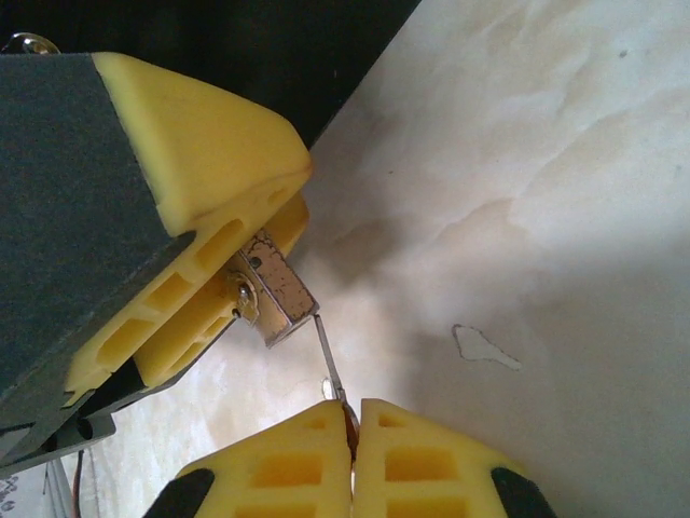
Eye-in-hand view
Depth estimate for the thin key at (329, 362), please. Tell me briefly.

About 119mm.

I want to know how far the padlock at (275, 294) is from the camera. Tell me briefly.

Estimated at 93mm.

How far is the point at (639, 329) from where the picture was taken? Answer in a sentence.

It's 66mm away.

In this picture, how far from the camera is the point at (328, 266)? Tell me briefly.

Roughly 132mm from the viewpoint.

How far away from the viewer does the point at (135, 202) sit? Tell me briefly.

Close to 66mm.

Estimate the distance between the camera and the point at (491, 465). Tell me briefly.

Approximately 65mm.

